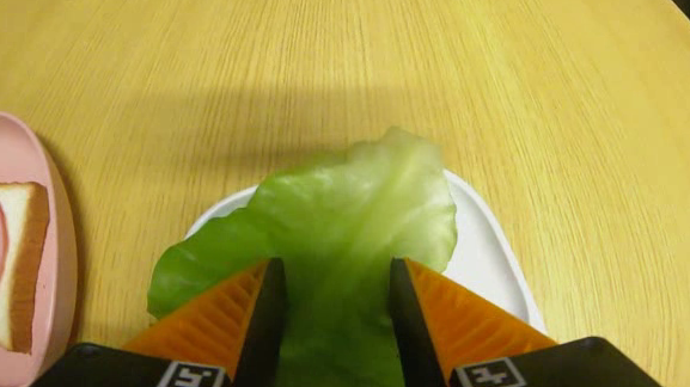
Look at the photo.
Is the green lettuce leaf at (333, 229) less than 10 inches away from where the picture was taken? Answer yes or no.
yes
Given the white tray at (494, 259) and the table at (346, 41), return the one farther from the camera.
the table
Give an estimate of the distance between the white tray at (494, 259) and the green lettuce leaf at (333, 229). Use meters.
0.071 meters
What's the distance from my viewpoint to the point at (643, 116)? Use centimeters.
20.0 centimeters
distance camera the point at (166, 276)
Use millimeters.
142 millimeters
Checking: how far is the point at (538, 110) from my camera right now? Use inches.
8.0 inches
